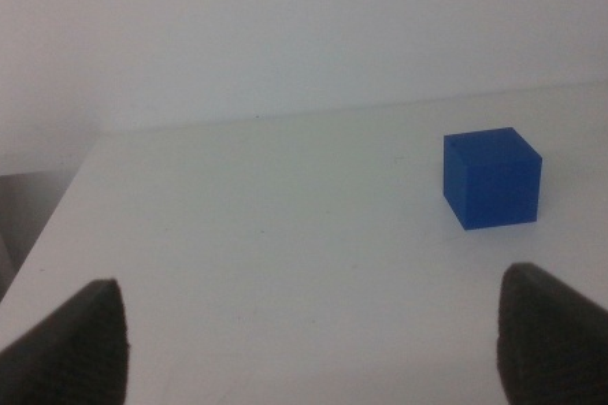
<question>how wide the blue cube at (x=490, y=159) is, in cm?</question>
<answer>6.8 centimetres</answer>
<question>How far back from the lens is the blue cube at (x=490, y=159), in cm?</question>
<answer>42.1 centimetres</answer>
